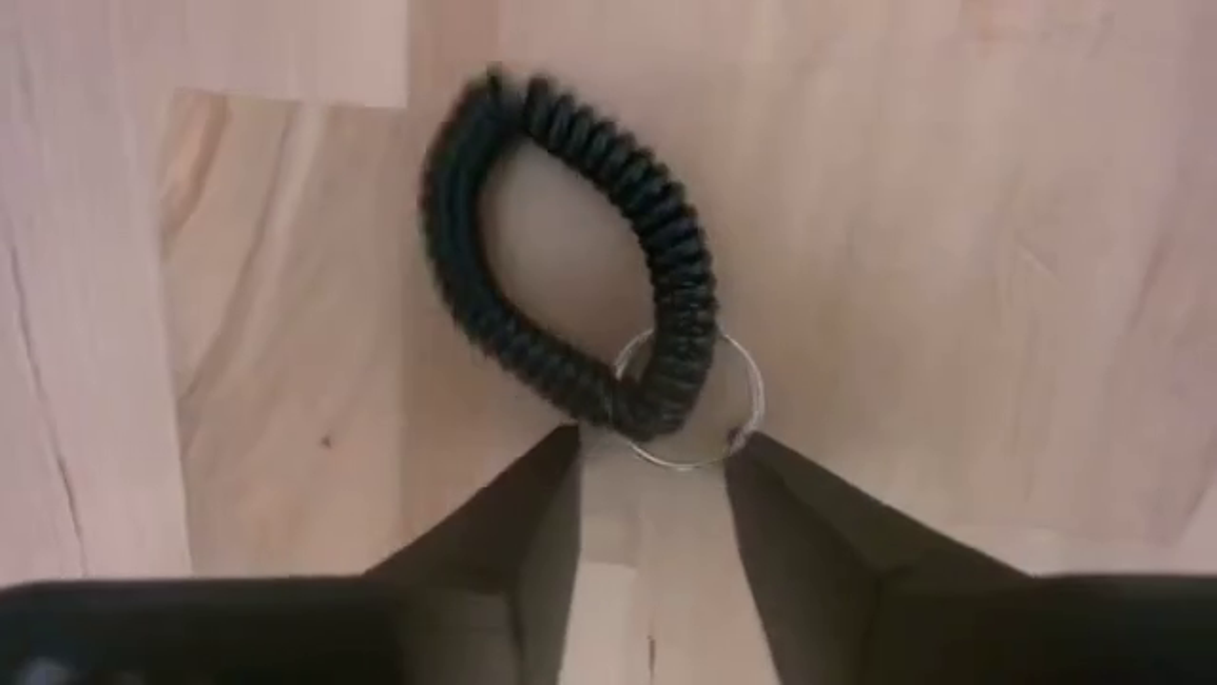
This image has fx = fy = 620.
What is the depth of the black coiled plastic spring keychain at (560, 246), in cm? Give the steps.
Actual size: about 5.4 cm
Endpoints: (431, 151), (711, 357)
Apparent size = sqrt((711 - 431)^2 + (357 - 151)^2) = 348 px
Distance from the camera = focal length * actual size / apparent size = 620 * 5.4 / 348 = 9.6 cm
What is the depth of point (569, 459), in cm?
8.8
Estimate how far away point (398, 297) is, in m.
0.10
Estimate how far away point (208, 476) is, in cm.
11.7
